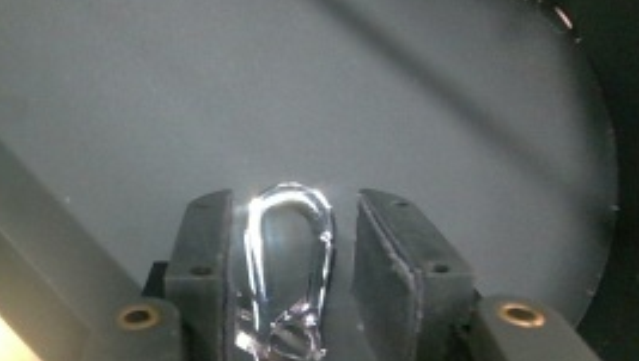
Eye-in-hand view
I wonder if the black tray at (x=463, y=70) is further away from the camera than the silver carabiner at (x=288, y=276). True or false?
true
